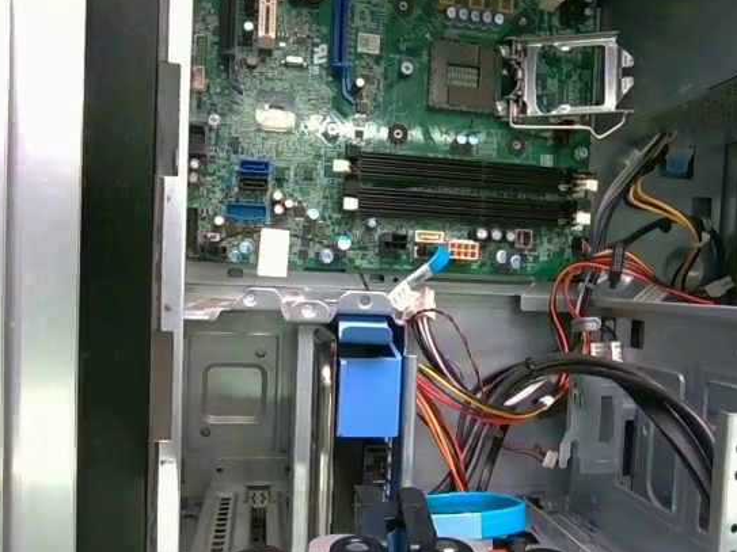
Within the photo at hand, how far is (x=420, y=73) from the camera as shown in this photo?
1.059 feet

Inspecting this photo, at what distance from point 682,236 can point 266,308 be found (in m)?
0.32

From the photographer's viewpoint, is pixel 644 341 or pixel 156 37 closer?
pixel 156 37

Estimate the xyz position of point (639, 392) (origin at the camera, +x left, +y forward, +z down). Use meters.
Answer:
(-0.132, 0.261, 0.057)

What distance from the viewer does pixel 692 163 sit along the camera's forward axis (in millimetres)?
369

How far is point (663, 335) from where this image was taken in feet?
0.90

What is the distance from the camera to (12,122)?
0.29 metres

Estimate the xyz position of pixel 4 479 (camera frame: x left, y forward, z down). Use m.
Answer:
(0.210, 0.294, 0.117)

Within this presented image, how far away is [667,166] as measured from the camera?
1.198 ft

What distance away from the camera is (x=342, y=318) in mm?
173

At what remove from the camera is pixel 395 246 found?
310mm

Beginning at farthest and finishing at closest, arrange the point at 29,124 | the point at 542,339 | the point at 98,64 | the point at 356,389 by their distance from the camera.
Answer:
1. the point at 542,339
2. the point at 29,124
3. the point at 356,389
4. the point at 98,64

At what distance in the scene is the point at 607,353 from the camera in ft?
1.01

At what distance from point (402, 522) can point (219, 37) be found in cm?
26.9

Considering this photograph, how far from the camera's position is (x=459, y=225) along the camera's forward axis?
32.5 centimetres

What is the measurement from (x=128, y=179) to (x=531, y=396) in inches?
9.38

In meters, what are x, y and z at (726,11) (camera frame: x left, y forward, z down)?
(-0.167, 0.260, -0.123)

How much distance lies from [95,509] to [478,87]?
29.2 cm

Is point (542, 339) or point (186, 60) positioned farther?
point (542, 339)

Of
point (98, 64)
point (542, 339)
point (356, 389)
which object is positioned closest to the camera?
point (98, 64)

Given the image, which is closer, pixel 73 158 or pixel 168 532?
pixel 168 532

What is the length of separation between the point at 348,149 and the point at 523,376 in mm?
155

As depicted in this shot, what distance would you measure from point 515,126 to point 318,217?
0.435 feet
